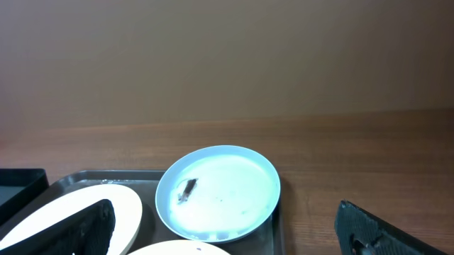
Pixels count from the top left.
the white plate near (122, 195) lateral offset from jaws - 16 cm to the left
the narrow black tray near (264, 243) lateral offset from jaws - 5 cm to the right
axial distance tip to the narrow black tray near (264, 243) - 12 cm
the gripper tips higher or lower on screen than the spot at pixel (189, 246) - Higher
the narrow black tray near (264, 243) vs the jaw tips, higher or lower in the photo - Lower
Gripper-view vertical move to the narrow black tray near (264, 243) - Down
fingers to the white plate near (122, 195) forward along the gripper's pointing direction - 21 cm
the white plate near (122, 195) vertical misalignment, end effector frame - 18 cm down
